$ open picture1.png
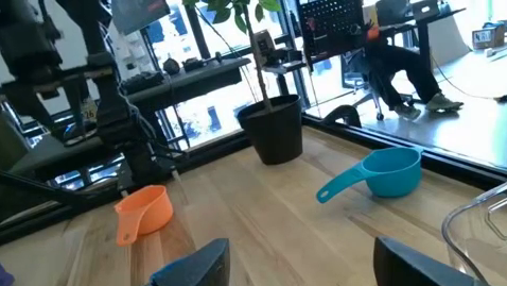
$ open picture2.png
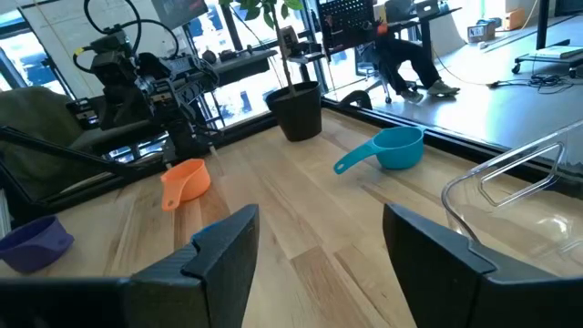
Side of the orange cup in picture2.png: left.
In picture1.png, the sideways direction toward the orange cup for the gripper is left.
